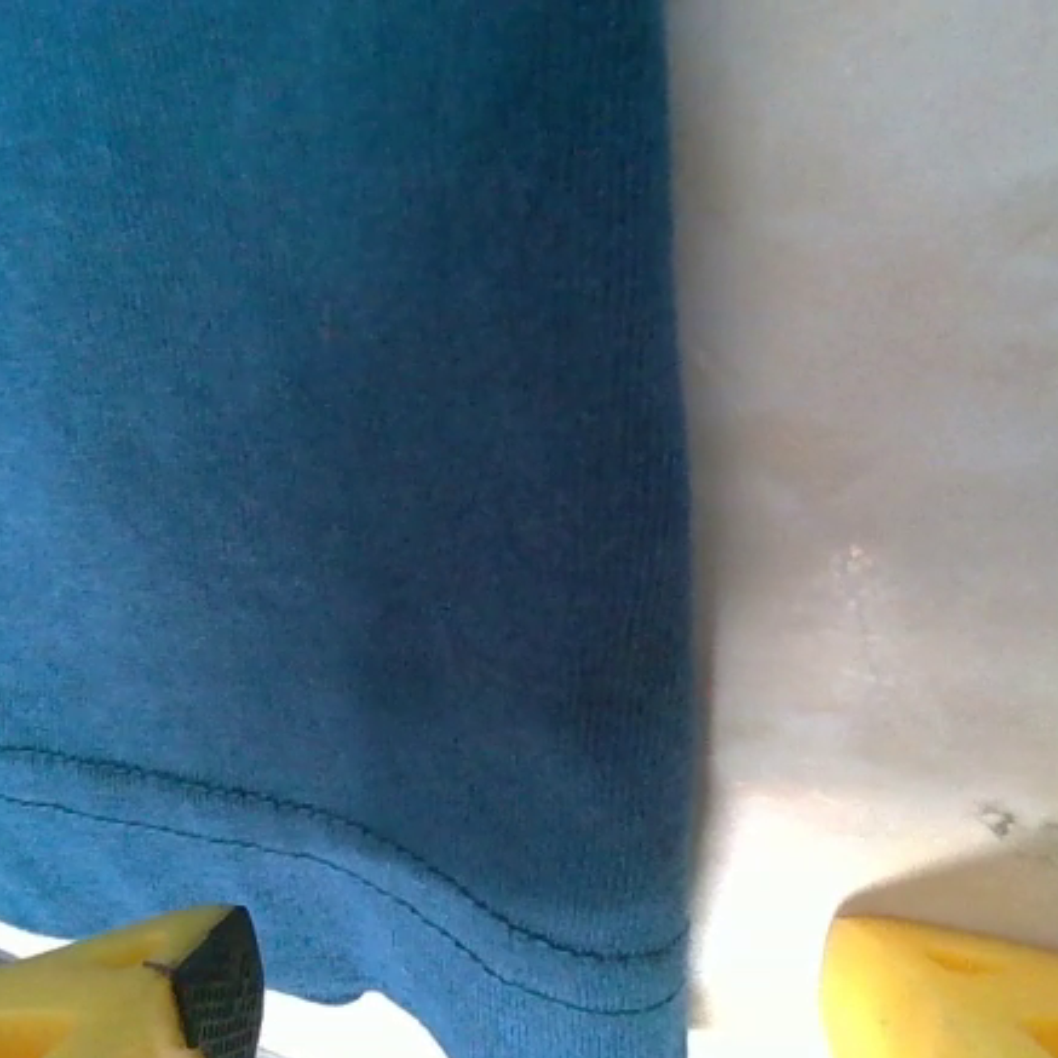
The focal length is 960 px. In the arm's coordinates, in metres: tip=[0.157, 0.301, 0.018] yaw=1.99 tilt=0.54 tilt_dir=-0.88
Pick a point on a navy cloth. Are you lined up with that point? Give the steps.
Navy cloth: at (228, 473)
Going straight down, the gripper lands at: (544, 951)
Offset right in the image ≈ -0.034 m
Offset up in the image ≈ 0.042 m
Image right, in the arm's axes = (cos(yaw), sin(yaw)) = (cos(1.99), sin(1.99)) = (-0.407, 0.913)
Image up, in the arm's axes = (-sin(yaw), cos(yaw)) = (-0.913, -0.407)
Move = offset right · image right + offset up · image up = -0.034 · (-0.407, 0.913) + 0.042 · (-0.913, -0.407) = (-0.025, -0.048) m
Target = tip + move = (0.157, 0.301) + (-0.025, -0.048) = (0.132, 0.253) m
Length of the move = √((-0.025)² + (-0.048)²) = 0.054 m
Lined up (within 0.02 m)? 0.054 ≥ 0.02, so no
